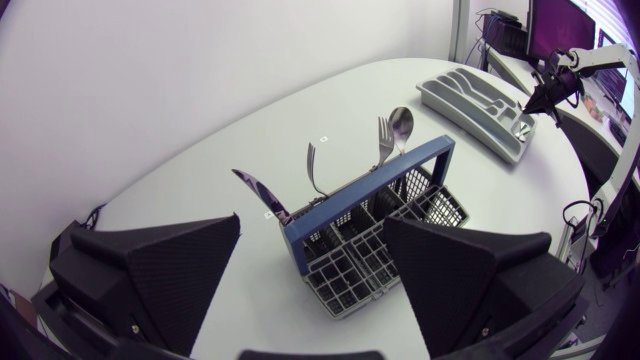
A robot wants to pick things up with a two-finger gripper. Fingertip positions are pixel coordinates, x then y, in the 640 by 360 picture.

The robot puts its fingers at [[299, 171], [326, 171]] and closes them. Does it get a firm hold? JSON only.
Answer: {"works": true}

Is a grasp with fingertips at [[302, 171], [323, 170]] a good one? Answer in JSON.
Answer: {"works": true}

